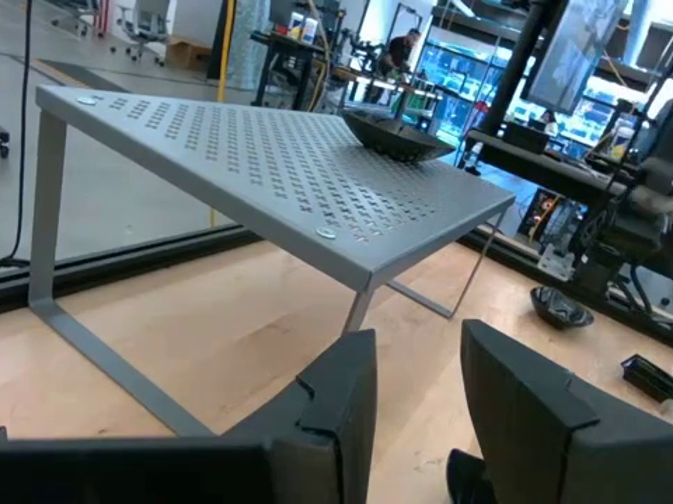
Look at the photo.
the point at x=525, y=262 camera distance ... 72.0 centimetres.
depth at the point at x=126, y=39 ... 500.0 centimetres.
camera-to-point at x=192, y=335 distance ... 34.4 centimetres.
